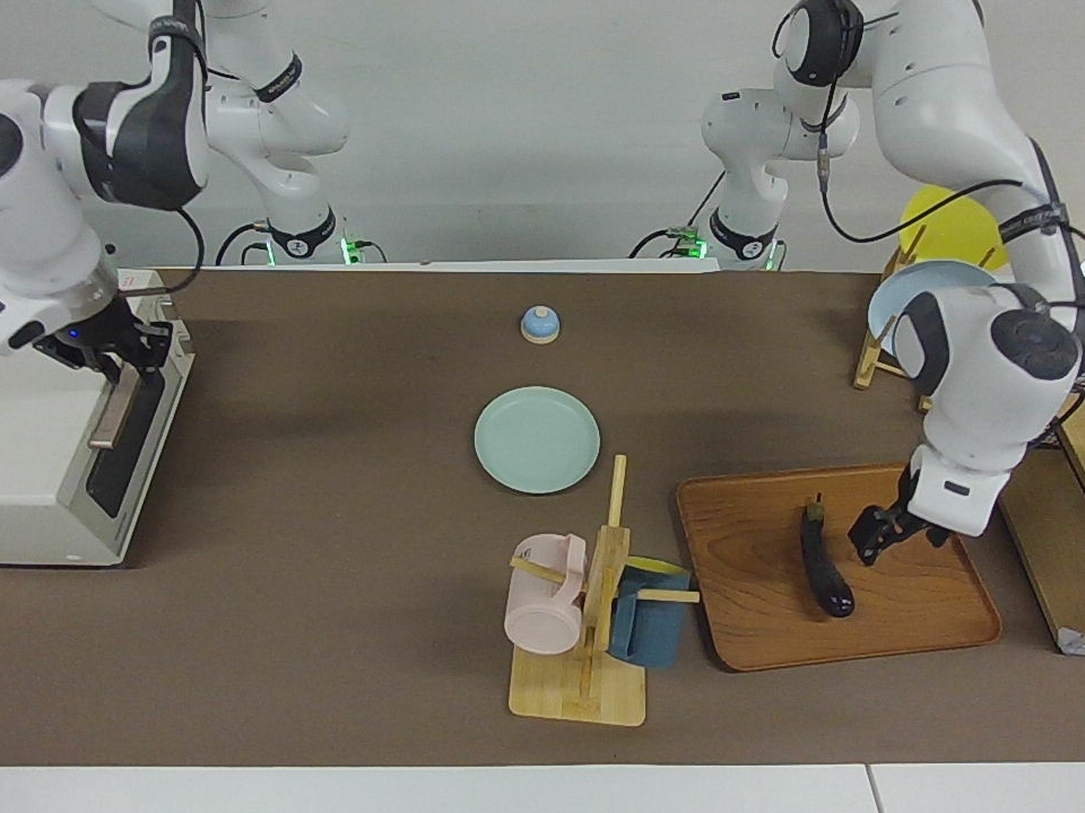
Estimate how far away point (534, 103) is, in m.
1.648
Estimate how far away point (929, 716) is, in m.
0.822
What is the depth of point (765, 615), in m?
0.882
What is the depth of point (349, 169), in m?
1.774
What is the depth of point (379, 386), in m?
1.092
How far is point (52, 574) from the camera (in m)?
0.900
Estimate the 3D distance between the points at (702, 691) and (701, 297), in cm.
66.4
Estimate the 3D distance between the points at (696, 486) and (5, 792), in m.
0.899
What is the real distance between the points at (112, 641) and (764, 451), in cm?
91.1
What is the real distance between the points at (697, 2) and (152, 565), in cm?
148.4
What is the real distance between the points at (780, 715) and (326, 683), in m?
0.540
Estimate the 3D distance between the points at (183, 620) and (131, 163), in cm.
56.7
